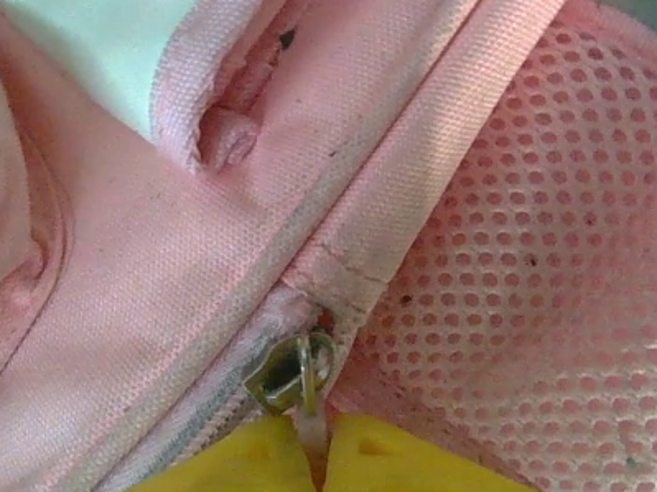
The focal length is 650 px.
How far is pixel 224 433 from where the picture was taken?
0.10 m

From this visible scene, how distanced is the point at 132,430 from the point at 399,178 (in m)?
0.05

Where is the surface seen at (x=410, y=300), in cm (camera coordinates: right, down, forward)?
(1.3, 0.8, 10.1)

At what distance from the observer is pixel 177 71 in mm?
96

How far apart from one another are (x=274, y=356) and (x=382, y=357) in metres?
0.02

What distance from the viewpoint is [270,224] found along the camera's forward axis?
91 mm

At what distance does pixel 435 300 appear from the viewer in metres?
0.10

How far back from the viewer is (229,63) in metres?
0.10

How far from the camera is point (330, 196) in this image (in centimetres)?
9.0

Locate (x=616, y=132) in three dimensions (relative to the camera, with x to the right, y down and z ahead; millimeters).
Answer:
(42, -17, 96)

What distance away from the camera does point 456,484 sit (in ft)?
0.24

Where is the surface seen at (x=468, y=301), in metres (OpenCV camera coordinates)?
(0.021, 0.008, 0.099)

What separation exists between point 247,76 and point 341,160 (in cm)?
2.3

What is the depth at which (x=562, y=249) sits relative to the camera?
9.7 cm

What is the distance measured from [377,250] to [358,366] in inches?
0.84

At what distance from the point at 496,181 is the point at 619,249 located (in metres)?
0.02

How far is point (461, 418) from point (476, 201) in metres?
0.03

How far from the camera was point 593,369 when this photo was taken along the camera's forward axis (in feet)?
0.29
